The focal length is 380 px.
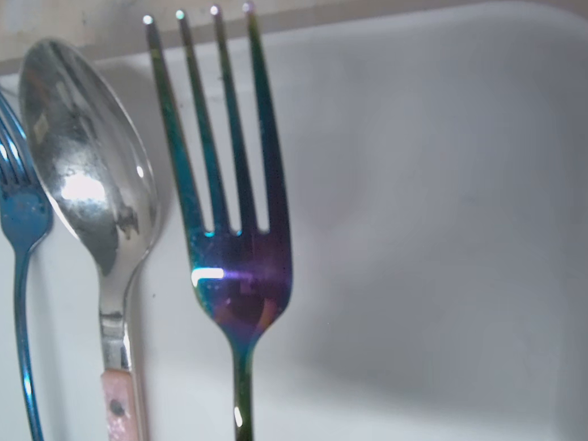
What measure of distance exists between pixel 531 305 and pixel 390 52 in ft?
0.226

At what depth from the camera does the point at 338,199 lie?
106 millimetres

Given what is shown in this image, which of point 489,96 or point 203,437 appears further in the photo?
point 203,437

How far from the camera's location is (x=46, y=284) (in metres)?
0.127

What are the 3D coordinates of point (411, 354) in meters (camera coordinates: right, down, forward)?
(0.032, 0.035, 0.110)

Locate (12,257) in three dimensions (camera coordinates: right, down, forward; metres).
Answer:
(-0.103, 0.012, 0.128)

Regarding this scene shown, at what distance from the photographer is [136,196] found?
0.105 metres

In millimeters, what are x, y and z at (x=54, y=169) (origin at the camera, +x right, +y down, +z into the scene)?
(-69, -13, 102)

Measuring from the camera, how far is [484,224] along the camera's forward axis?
0.333ft

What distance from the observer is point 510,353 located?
4.18 inches

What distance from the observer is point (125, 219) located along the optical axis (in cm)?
10.6

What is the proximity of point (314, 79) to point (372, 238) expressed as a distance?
4.3 cm

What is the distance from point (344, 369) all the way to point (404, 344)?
19 millimetres

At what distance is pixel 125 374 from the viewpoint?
0.123 m

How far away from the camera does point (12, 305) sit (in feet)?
0.435

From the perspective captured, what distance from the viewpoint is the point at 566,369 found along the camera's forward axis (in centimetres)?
10.4

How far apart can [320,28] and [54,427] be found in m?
0.164

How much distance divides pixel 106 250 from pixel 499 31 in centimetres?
11.6

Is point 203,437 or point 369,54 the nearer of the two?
point 369,54
